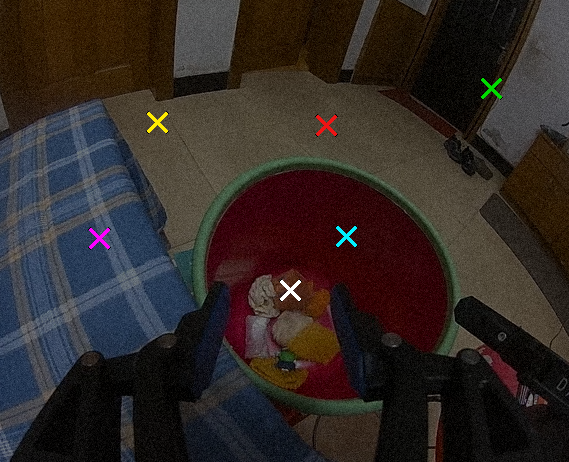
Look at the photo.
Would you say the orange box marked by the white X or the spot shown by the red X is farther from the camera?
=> The spot shown by the red X
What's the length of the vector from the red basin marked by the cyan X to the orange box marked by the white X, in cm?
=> 12.1 centimeters
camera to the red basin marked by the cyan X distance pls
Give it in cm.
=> 35.7 centimeters
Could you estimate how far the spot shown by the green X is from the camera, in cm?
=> 160.4 centimeters
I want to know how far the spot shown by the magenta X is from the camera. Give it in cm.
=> 16.0 centimeters
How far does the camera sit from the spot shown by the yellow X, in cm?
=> 118.0 centimeters
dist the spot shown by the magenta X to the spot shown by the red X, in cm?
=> 149.1 centimeters
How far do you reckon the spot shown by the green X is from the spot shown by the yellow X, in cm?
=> 256.4 centimeters
